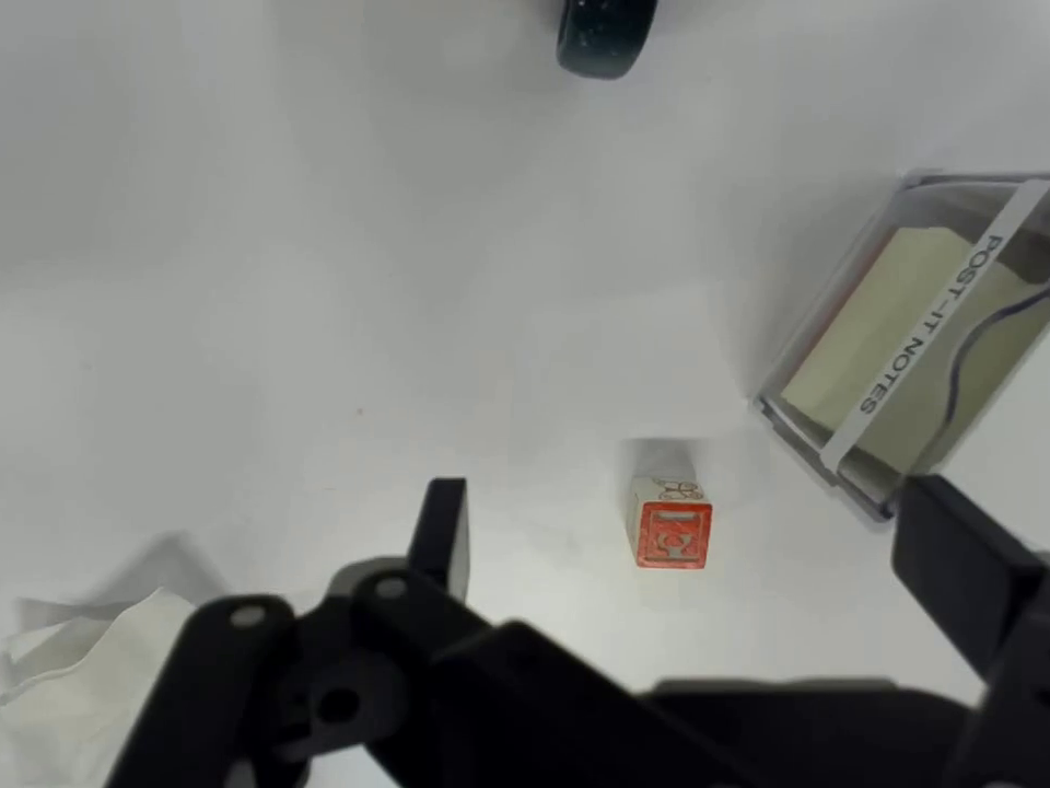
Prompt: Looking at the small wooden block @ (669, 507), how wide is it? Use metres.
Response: about 0.034 m

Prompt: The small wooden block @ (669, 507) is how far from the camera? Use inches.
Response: about 13.1 in

